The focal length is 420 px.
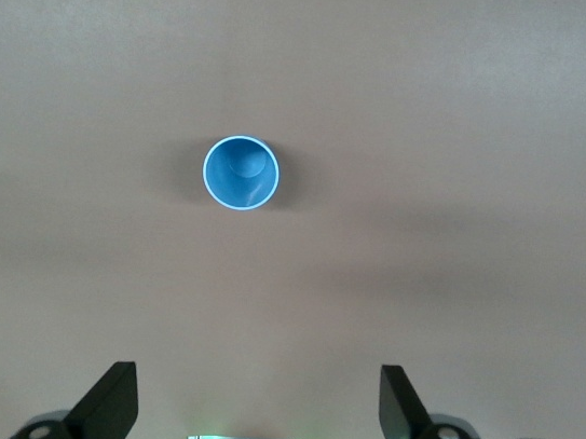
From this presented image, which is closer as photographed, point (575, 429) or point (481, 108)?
point (481, 108)

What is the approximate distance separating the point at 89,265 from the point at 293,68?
1.231 feet

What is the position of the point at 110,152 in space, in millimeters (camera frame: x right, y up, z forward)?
(-230, 84, 522)

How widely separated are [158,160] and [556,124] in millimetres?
513

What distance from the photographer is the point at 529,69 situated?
516 mm

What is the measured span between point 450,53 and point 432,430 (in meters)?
0.50

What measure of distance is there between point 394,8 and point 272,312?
42.2cm

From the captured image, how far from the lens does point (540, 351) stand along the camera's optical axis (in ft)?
2.08

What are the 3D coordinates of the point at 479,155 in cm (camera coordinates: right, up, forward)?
(24.3, 8.3, 54.4)

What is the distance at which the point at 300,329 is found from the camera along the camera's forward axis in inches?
23.81

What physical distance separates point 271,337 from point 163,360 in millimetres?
163

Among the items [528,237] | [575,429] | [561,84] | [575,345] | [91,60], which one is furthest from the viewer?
[575,429]

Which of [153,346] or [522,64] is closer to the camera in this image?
[522,64]

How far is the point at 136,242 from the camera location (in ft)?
1.83

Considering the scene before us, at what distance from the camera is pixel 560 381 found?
2.131ft

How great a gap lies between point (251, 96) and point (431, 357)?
0.46 metres

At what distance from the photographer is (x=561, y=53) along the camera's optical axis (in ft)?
1.68

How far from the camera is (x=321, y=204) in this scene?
554 mm

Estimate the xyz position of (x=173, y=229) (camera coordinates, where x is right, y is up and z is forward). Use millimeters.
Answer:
(-160, -13, 554)

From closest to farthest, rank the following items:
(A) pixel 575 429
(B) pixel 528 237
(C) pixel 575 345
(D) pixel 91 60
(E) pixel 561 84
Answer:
(D) pixel 91 60
(E) pixel 561 84
(B) pixel 528 237
(C) pixel 575 345
(A) pixel 575 429

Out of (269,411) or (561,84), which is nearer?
(561,84)

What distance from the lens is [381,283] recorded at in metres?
0.59

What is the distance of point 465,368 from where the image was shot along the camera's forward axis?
2.083ft
